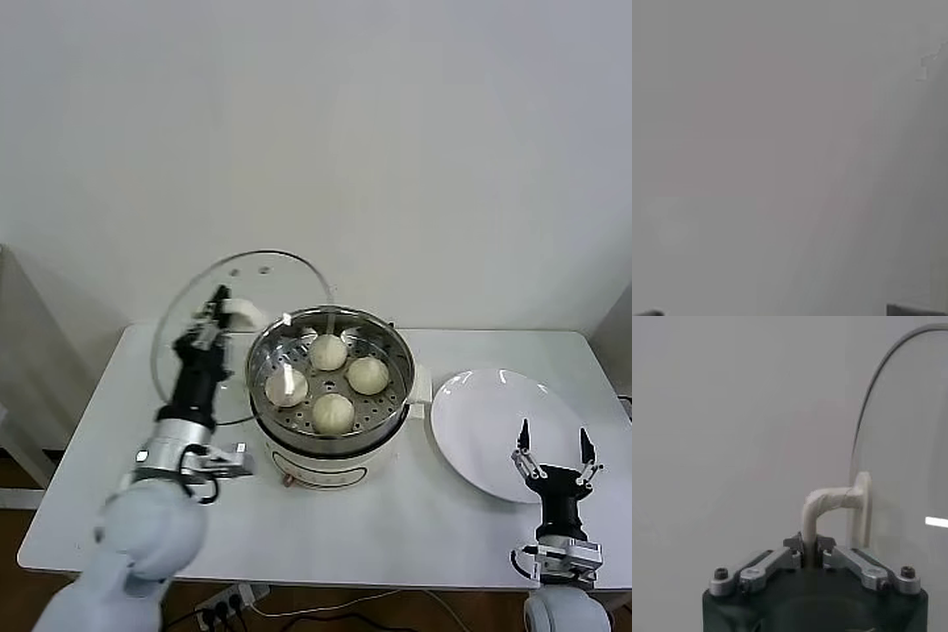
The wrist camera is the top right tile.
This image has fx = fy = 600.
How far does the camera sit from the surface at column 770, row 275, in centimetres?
About 61.9 centimetres from the camera.
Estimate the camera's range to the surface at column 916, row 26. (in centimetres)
Around 69.0 centimetres.
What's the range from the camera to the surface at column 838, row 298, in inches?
25.2 inches.
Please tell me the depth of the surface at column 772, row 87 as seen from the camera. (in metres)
About 0.632 metres.
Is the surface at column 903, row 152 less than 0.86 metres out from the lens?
Yes
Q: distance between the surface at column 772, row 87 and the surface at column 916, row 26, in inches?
7.4 inches or so.
